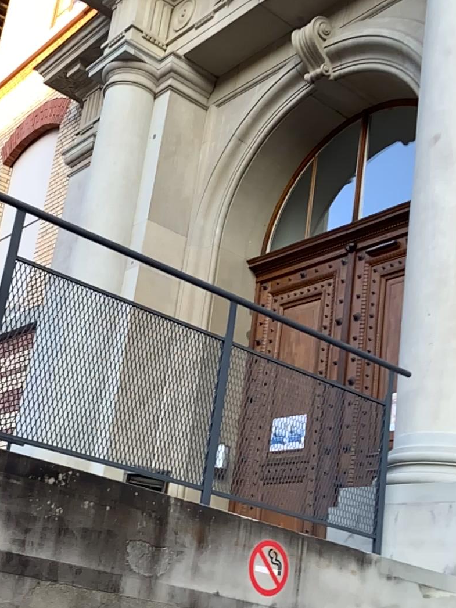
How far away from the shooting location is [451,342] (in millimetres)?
4896

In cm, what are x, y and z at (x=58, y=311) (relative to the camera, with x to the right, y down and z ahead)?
(-65, 3, 351)

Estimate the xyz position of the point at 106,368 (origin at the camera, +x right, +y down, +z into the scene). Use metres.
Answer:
(-0.48, 0.25, 3.61)

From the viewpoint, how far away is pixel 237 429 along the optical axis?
399cm

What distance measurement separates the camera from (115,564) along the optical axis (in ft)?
9.83

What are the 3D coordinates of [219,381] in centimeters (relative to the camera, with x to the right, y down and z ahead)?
(-4, 34, 399)

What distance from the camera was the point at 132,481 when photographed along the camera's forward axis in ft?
10.1

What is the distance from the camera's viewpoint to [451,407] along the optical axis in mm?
4760

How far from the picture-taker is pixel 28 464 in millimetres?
2849

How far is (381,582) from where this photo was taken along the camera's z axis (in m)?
3.80

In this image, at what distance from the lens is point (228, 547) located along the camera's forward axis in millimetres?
3321

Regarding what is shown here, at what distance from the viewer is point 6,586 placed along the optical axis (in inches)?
108
